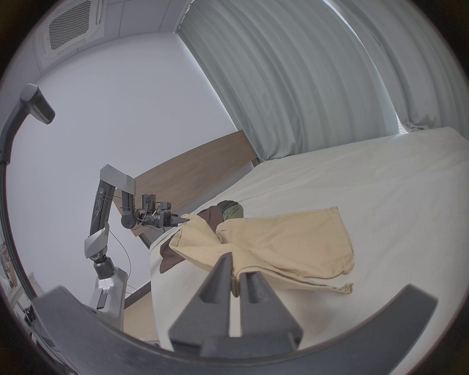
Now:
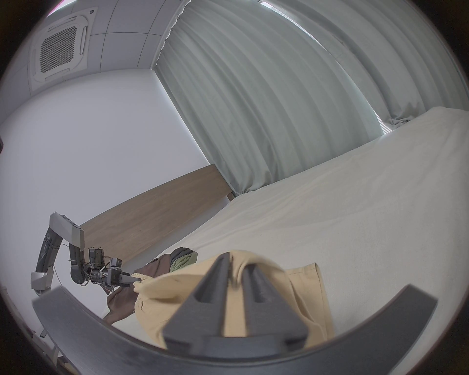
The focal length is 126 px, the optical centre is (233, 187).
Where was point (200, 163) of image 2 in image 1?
[229, 129]
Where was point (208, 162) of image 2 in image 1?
[236, 128]
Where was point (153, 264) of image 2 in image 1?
[204, 213]
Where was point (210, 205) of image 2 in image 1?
[238, 168]
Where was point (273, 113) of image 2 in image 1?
[307, 92]
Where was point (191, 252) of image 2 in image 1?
[237, 203]
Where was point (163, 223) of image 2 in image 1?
[198, 181]
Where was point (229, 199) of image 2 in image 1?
[253, 165]
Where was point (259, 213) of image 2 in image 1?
[290, 178]
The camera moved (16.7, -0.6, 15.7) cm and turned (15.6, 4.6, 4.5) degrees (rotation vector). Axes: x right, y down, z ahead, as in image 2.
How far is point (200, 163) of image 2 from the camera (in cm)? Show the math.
In image 1: (229, 129)
Lens distortion: small
Without the rotation = (229, 129) rotated by (-15.6, -4.6, -4.5) degrees = (217, 167)
Parallax in x = 217 - 200 = 17 px
Pixels from centre = 217 - 233 = -16 px
Depth = (focal length * move right - pixels from centre * move ahead) / parallax = (126 * 16.7 - (-16) * 15.7) / 17 = (2104.2 - (-251.2)) / 17 = 2355.4 / 17 = 138.6 cm
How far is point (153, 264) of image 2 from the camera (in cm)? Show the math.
In image 1: (204, 213)
Lens distortion: too large to triangulate
Depth by eye: about 47.1 cm
